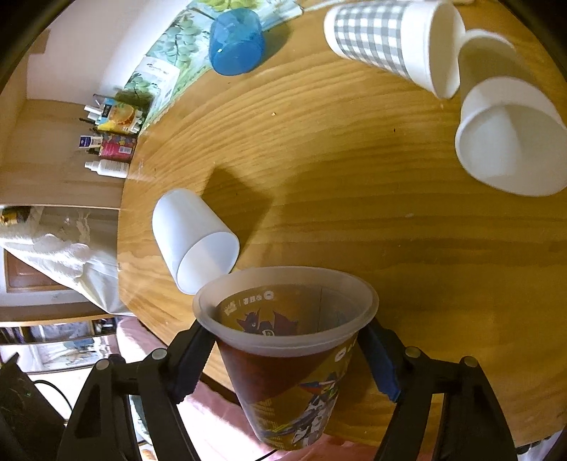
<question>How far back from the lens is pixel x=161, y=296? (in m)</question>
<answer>0.289 m</answer>
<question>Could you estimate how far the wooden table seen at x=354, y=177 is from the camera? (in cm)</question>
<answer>13.2 cm</answer>
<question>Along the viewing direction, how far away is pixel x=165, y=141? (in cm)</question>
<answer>30.0 cm</answer>
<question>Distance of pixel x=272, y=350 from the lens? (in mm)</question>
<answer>69 mm</answer>
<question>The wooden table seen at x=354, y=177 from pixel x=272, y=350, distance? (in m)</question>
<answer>0.114 m</answer>
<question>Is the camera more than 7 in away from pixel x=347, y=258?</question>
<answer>no</answer>
